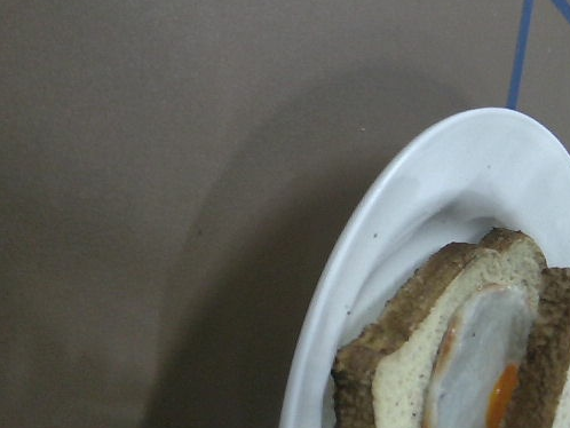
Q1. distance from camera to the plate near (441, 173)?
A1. 0.19 m.

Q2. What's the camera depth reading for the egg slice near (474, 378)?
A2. 0.20 m.

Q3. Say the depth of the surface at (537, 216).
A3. 0.24 m.

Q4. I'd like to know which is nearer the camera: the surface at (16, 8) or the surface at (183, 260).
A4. The surface at (16, 8).

